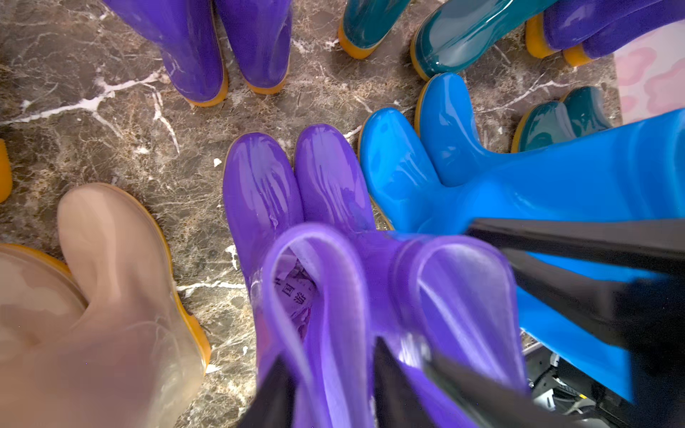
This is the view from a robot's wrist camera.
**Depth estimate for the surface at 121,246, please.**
Close to 23.8 centimeters.

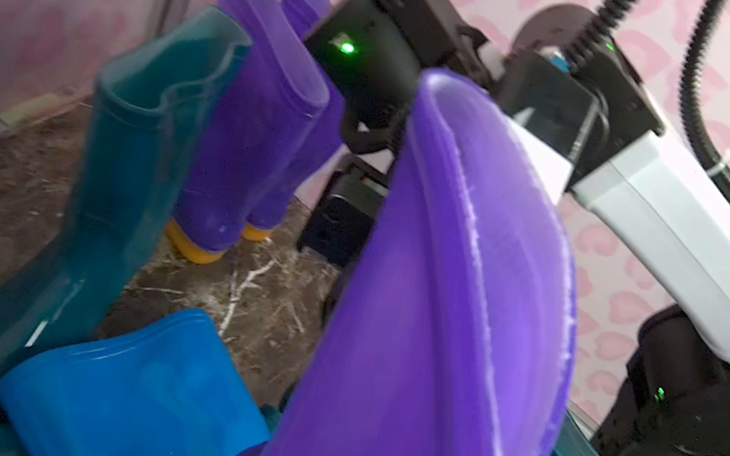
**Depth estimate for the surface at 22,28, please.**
Close to 57.8 centimeters.

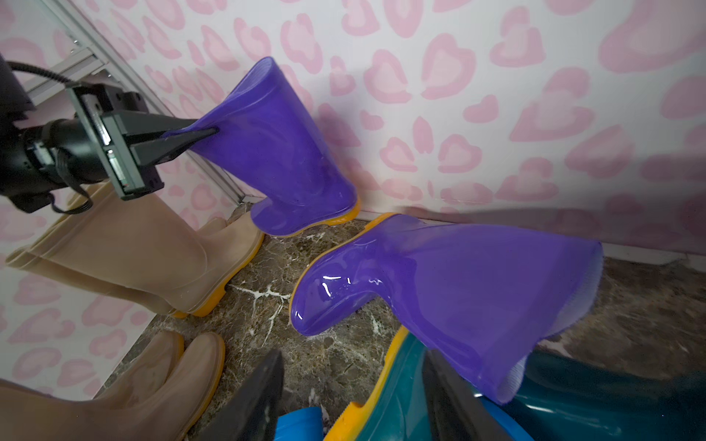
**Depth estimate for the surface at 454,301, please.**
Close to 22.4 centimeters.

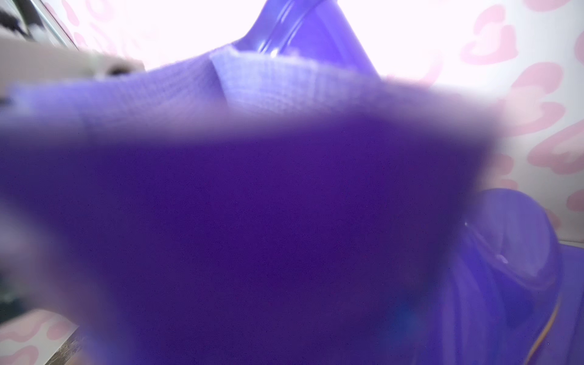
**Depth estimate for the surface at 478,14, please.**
Close to 19.1 centimeters.

